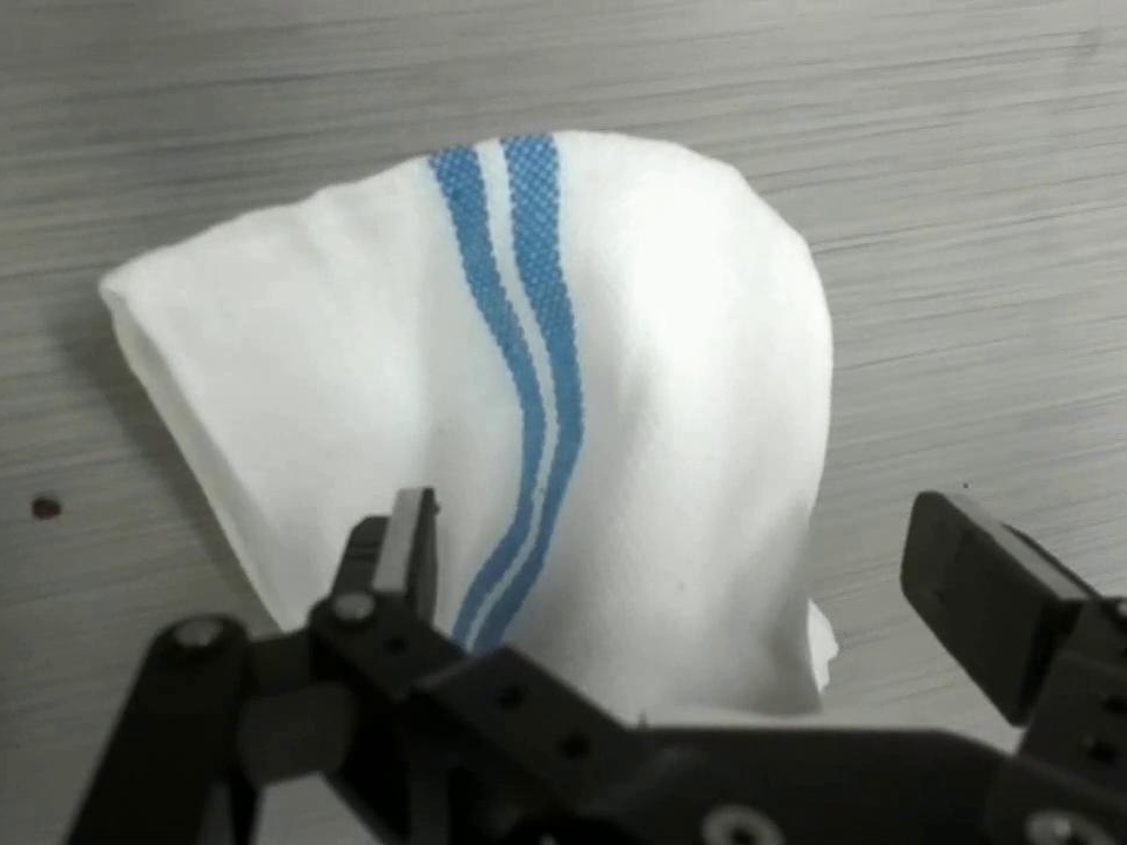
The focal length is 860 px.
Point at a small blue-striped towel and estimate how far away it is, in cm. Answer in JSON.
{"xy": [512, 330], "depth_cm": 17.0}
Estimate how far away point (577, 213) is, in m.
0.162
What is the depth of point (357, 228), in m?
0.171
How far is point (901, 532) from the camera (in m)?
0.254
